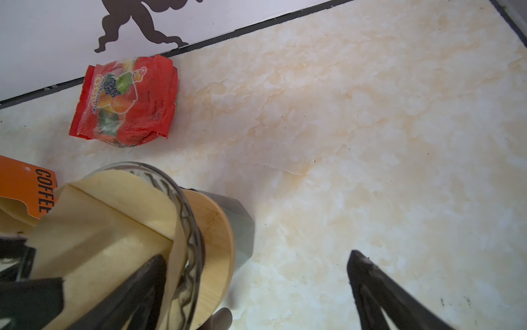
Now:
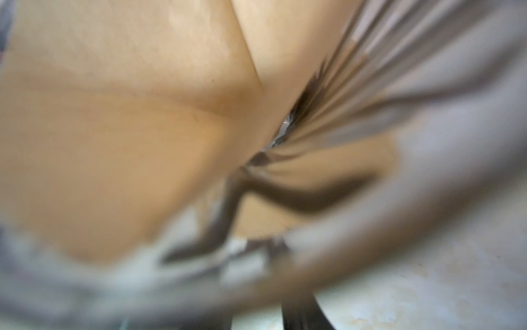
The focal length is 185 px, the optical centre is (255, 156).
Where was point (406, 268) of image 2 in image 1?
[296, 280]
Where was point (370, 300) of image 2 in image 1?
[278, 305]
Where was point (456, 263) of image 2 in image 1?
[319, 272]
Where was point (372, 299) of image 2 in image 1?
[279, 304]
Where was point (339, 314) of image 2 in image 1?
[261, 319]
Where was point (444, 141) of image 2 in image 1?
[315, 196]
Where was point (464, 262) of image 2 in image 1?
[323, 271]
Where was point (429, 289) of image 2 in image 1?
[307, 290]
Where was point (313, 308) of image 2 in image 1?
on the gripper
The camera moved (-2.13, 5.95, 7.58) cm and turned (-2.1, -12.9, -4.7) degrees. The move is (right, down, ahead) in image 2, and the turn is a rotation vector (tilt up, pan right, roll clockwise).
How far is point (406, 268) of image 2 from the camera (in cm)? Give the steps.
In image 1: (296, 280)
Lens distortion: small, but non-square pixels can throw off triangulation
Estimated depth: about 13.0 cm
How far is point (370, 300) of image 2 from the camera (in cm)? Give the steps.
In image 1: (278, 305)
Lens distortion: small, but non-square pixels can throw off triangulation
Estimated depth: about 13.2 cm
